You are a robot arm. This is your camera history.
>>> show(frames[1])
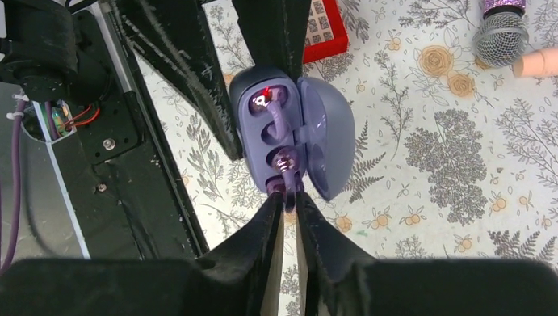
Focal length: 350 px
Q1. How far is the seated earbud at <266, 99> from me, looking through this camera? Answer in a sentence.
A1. The seated earbud at <266, 99> is at a depth of 13.8 cm.

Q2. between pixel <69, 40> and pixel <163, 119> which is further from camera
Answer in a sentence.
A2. Seen from the camera, of pixel <69, 40> and pixel <163, 119> the further one is pixel <163, 119>.

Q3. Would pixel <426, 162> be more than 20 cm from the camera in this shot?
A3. Yes

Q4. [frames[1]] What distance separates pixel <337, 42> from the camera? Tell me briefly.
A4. The camera's distance to pixel <337, 42> comes out to 39.0 cm.

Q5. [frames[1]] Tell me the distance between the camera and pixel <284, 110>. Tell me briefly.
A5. Pixel <284, 110> is at a depth of 14.4 cm.

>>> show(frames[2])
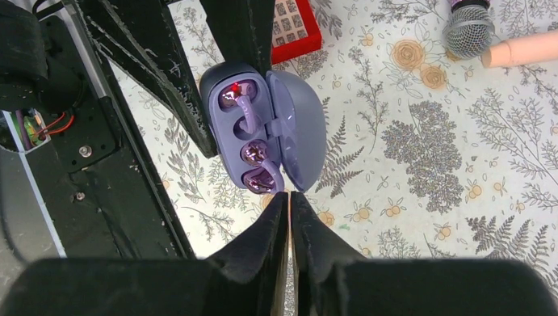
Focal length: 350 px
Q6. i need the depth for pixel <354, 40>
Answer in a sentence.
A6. From where the picture was taken, pixel <354, 40> is about 42.5 cm away.

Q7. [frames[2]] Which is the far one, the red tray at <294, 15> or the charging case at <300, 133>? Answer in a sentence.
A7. Between the red tray at <294, 15> and the charging case at <300, 133>, the more distant from the lens is the red tray.

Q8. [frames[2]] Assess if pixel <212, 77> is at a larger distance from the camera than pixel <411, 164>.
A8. No

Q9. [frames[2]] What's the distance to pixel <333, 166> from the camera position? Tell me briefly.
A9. The picture puts pixel <333, 166> at a depth of 40.8 cm.

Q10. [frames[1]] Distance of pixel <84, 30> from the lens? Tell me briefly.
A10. The depth at pixel <84, 30> is 46.0 cm.

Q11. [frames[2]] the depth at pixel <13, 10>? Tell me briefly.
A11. The camera's distance to pixel <13, 10> comes out to 32.8 cm.

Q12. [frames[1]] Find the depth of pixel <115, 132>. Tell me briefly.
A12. From the lens, pixel <115, 132> is about 43.6 cm away.

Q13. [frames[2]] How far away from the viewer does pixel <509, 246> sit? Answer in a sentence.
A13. Relative to the camera, pixel <509, 246> sits at a depth of 38.1 cm.

